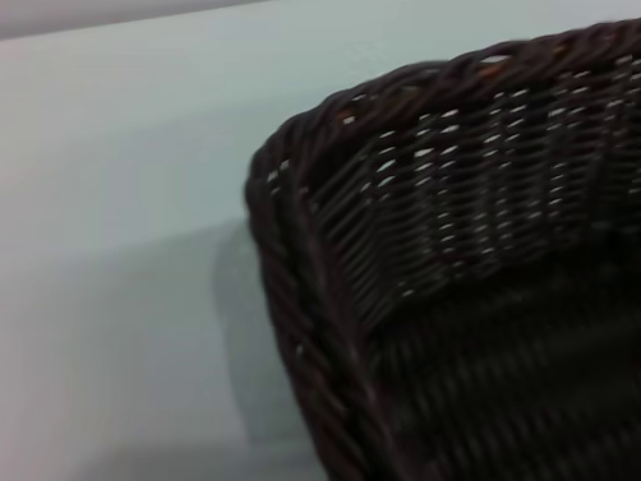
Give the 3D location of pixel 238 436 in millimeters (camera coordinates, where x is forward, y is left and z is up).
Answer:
(286, 30, -72)

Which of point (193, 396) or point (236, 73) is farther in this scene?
point (236, 73)

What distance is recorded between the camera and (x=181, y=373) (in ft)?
0.979

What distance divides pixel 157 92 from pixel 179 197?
0.070 meters

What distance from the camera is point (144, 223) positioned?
338 mm

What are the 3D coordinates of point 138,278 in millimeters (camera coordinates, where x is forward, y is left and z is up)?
(321, 76, -16)

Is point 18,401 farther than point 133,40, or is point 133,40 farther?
point 133,40

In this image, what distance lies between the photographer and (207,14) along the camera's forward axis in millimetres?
431

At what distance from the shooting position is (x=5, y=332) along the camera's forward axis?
0.301 m

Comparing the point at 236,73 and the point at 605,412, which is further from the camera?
the point at 236,73

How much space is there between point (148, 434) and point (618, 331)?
19.4 cm

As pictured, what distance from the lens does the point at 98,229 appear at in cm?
33.4

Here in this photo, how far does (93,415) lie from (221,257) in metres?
0.084

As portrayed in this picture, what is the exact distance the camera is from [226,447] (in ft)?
0.930

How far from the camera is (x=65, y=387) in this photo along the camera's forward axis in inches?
11.42

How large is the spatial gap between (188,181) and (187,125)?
37mm

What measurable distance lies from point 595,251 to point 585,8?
190 millimetres

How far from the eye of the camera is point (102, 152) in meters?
0.361

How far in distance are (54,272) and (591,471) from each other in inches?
8.74

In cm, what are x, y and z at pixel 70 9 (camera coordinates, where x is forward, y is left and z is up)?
(39.8, 12.8, 11.9)

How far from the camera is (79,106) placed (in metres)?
0.378
